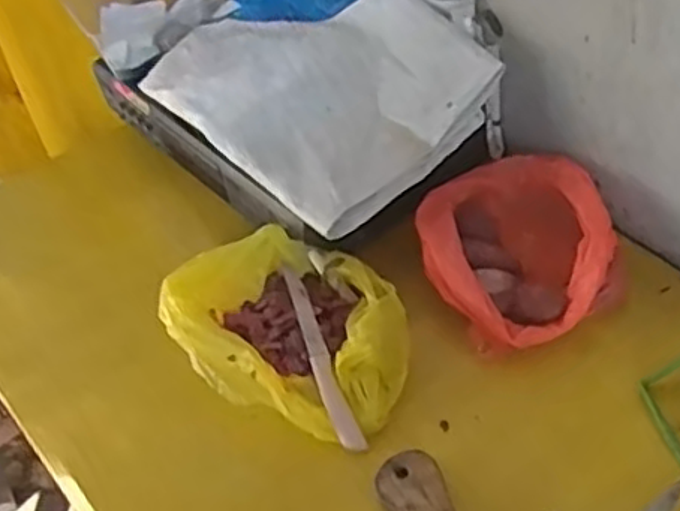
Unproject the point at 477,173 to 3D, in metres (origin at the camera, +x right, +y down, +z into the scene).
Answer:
(0.155, -0.092, 0.952)

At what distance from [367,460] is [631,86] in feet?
1.449

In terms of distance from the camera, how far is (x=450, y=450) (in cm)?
78.4

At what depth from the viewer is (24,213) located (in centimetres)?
108.6

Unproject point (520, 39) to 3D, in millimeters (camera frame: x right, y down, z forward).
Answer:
(194, -230, 910)

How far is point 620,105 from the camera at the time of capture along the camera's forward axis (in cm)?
85.5

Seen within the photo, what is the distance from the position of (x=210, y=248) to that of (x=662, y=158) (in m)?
0.476

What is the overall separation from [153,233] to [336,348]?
0.287m

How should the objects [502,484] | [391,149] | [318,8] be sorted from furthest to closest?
[318,8] → [391,149] → [502,484]

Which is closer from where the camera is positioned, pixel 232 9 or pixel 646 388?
pixel 646 388

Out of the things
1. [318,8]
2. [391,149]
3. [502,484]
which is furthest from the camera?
[318,8]

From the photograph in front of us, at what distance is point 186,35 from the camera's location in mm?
1075

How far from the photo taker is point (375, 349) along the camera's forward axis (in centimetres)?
79.3

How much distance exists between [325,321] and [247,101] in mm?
272

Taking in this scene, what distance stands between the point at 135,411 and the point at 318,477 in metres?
0.208

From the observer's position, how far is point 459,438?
2.583 feet

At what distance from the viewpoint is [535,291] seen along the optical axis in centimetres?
84.1

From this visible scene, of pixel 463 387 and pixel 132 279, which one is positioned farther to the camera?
pixel 132 279

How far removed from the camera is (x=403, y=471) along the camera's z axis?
74.4 cm

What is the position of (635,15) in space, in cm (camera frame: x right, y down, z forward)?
(26.8, -21.7, 75.6)

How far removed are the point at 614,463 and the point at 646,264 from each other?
23.6 cm

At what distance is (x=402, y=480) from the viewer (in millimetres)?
738

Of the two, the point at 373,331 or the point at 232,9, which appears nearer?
the point at 373,331
